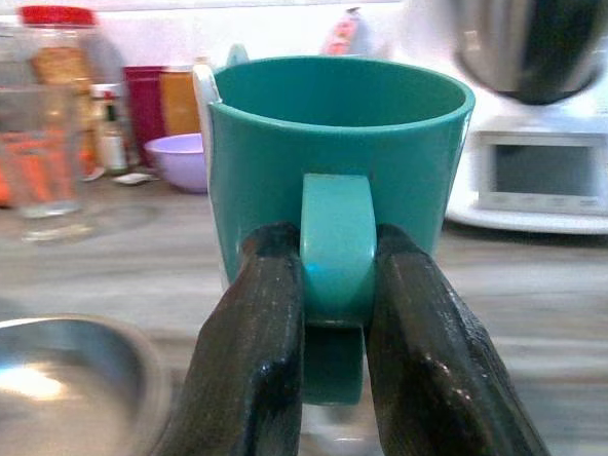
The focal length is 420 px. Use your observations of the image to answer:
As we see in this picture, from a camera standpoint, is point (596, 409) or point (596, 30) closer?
point (596, 409)

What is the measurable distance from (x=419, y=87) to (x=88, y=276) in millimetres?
311

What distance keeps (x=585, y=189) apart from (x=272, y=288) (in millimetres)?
413

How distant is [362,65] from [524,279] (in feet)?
0.85

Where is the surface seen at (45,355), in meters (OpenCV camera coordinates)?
(-0.138, 0.069, 0.223)

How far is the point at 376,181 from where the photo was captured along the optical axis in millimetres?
98

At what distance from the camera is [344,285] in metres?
0.08

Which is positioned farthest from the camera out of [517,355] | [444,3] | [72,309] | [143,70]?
[143,70]

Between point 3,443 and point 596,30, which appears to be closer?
point 3,443

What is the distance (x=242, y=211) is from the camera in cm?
11.3

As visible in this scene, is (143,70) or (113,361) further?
(143,70)

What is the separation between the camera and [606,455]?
190mm

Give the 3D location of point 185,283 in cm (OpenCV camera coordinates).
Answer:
(-9.4, 4.4, 33.2)

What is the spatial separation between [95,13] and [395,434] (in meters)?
0.82

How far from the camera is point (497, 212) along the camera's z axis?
39.2cm

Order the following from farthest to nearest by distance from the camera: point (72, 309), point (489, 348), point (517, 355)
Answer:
1. point (72, 309)
2. point (517, 355)
3. point (489, 348)

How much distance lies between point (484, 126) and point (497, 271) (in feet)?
0.52

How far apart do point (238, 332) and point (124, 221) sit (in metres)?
0.45

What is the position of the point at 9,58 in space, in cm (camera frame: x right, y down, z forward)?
(-46.1, -26.6, 65.0)

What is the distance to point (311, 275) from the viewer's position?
0.251ft

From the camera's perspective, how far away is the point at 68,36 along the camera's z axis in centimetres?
62.8

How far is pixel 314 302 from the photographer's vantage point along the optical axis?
0.251 ft

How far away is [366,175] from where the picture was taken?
3.77 inches
